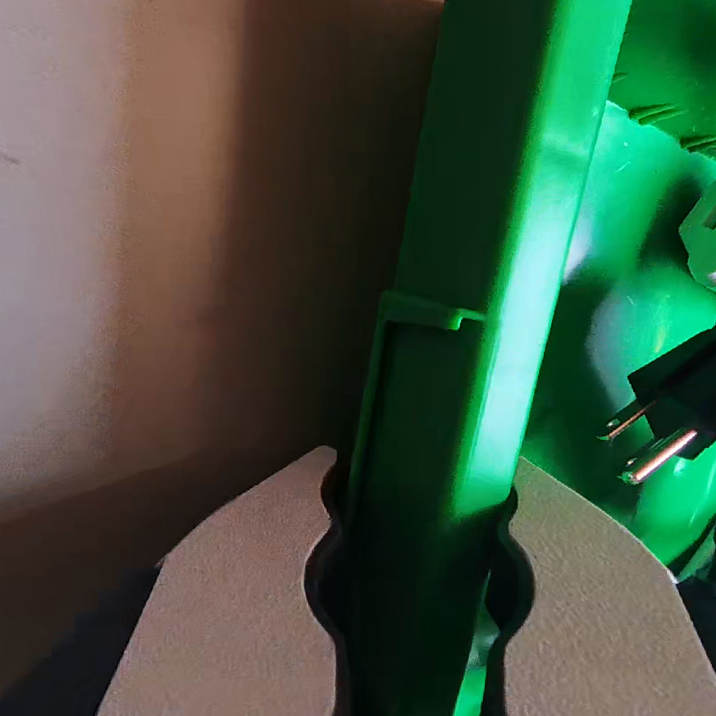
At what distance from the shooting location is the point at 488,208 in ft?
0.318

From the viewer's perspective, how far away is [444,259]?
103 millimetres

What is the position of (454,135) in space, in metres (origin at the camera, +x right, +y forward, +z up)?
(0.015, 0.104, 0.031)

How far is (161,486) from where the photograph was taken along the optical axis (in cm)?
13.1

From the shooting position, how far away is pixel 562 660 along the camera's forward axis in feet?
0.236

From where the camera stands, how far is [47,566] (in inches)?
4.80

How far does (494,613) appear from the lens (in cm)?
10.2

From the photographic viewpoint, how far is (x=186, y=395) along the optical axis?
13.0 cm

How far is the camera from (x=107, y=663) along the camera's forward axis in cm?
7.7

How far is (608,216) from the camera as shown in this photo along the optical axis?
165mm

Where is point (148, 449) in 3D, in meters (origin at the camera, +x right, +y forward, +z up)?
(-0.039, 0.128, -0.018)
